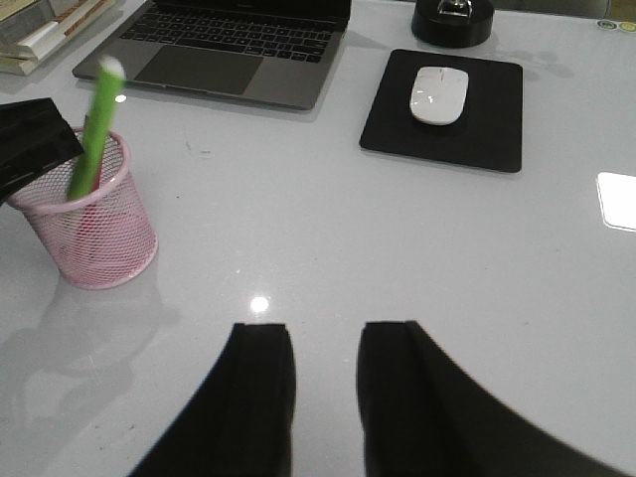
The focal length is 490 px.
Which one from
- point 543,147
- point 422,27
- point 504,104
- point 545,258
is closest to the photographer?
point 545,258

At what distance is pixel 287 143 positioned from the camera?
1.719ft

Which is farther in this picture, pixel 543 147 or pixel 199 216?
pixel 543 147

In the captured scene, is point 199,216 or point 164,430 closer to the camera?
point 164,430

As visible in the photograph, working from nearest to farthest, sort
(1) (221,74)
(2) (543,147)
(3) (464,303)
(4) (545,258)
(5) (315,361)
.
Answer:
(5) (315,361) < (3) (464,303) < (4) (545,258) < (2) (543,147) < (1) (221,74)

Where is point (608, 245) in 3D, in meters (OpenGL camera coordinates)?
(0.253, -0.016, -0.426)

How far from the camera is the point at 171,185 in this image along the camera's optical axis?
1.583ft

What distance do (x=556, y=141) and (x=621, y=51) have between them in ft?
0.759

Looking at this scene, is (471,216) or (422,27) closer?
(471,216)

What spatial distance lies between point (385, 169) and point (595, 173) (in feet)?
0.674

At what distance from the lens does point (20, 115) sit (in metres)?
0.295

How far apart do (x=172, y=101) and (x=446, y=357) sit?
1.797 feet

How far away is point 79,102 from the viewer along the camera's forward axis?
57.7cm

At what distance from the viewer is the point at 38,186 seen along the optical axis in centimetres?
38.0

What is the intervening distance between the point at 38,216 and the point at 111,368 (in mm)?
119

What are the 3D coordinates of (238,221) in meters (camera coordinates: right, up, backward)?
(-0.070, 0.006, -0.451)

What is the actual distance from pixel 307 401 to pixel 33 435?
182mm

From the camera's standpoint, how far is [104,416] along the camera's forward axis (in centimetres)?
33.4

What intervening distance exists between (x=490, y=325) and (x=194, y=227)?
0.869 feet

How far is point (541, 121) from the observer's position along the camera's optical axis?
54.3 centimetres

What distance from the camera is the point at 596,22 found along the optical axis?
0.689 m

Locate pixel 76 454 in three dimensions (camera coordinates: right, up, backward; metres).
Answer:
(-0.154, -0.146, -0.318)

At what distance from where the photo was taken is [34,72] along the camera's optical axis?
2.046 ft
